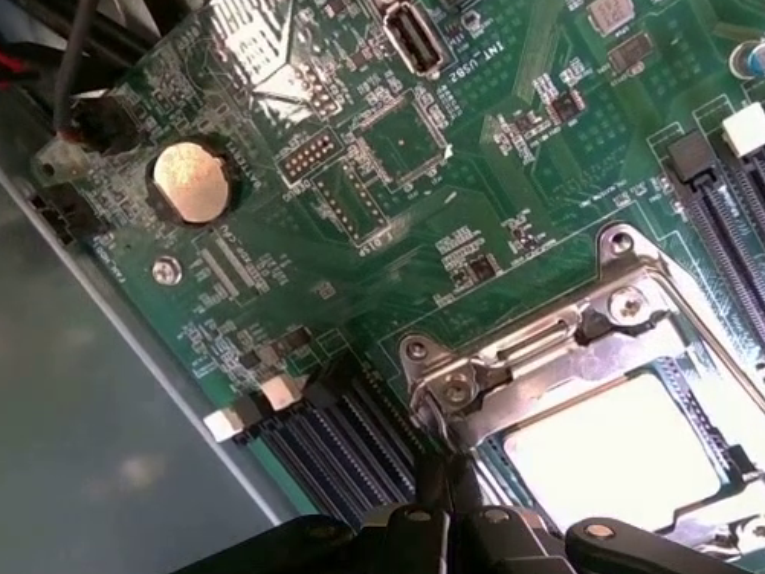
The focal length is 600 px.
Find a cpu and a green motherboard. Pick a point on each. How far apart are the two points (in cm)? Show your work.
Cpu: at (614, 445), depth ≈ 14.6 cm
Green motherboard: at (521, 80), depth ≈ 12.8 cm
Gap across the image ≈ 8.7 cm
Depth gap = 14.6 - 12.8 = 1.8 cm
Total distance = √(gap across the image² + depth gap²) = √(8.7² + 1.8²) = 8.9 cm
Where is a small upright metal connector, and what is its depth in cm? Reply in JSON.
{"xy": [416, 38], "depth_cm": 11.7}
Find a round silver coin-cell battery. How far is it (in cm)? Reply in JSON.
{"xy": [194, 185], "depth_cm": 14.6}
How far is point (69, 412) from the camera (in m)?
0.140
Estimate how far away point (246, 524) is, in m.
0.168
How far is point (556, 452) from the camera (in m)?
0.149
